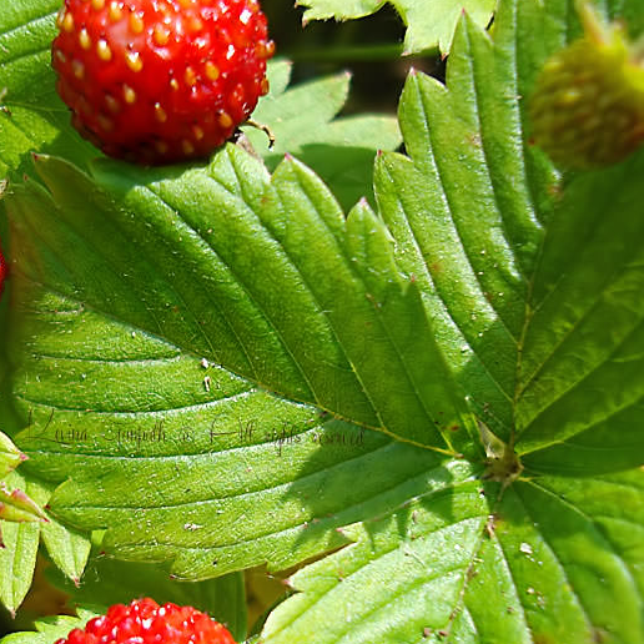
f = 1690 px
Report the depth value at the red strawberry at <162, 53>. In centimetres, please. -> Roughly 9.3 centimetres
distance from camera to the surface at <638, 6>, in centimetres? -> Roughly 9.0 centimetres
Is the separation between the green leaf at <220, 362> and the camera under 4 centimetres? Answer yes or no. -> No
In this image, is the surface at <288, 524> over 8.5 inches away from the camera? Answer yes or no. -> No
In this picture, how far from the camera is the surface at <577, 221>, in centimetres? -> Roughly 9.3 centimetres
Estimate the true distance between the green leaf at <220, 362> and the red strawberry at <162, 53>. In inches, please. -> Roughly 0.7 inches
